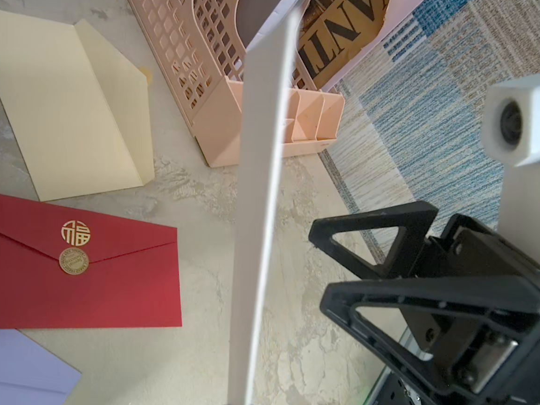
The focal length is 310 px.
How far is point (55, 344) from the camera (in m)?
0.259
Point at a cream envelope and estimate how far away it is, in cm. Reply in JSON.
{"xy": [72, 92], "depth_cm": 35.7}
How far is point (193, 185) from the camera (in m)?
0.417
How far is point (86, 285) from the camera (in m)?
0.289
